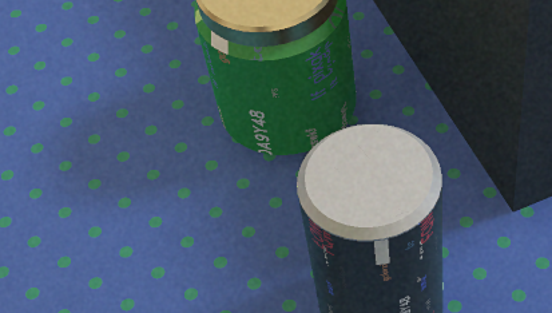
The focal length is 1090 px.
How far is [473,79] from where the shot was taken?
1.959ft

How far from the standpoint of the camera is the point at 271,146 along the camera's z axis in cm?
64.9

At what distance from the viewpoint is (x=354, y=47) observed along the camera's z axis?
70.9cm

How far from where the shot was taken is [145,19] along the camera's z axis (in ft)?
2.46

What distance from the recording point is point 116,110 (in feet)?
2.30

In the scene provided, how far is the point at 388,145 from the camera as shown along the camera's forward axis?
500 mm

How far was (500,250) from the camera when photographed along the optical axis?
599 millimetres
